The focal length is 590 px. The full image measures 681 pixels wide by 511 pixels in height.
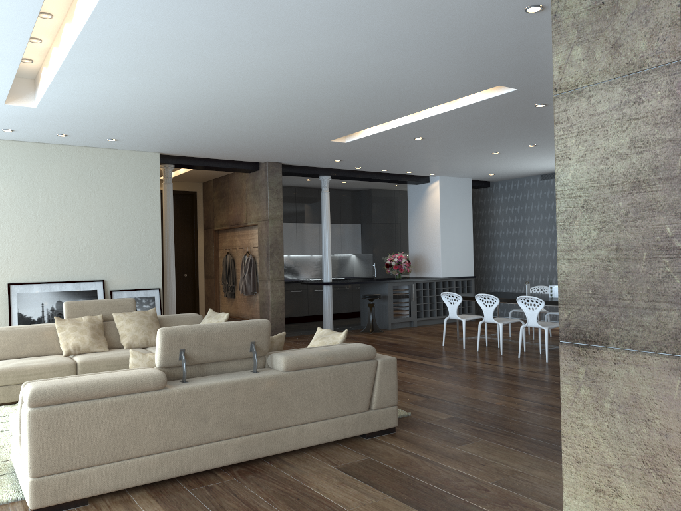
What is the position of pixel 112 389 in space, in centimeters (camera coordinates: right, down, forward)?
(-131, 77, 339)

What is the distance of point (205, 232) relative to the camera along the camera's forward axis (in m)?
12.1

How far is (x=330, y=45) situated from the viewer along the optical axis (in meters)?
4.52

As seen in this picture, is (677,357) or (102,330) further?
(102,330)

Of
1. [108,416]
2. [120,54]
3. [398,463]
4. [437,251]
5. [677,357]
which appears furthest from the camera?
[437,251]

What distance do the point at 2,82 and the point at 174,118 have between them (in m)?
1.84

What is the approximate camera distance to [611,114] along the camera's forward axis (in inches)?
86.7

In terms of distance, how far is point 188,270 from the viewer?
12.1 m

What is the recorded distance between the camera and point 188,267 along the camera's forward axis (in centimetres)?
1206

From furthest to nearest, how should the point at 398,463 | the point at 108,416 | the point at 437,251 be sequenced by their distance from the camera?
the point at 437,251 → the point at 398,463 → the point at 108,416

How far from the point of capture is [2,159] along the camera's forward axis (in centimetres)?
761

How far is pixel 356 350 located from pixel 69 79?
3481 mm

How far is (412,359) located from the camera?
309 inches

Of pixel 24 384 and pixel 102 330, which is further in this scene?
pixel 102 330

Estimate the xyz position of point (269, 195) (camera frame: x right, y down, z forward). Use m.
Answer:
(-1.17, -1.00, 9.75)

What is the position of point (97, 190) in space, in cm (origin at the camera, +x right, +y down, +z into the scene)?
(-340, -91, 826)

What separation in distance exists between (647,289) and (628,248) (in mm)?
162

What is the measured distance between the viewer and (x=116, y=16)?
391 cm

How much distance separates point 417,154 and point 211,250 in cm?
480

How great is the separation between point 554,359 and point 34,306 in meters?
6.80

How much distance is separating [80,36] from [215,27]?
1007 millimetres

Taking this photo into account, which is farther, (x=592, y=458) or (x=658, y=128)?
(x=592, y=458)

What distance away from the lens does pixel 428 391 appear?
19.6ft
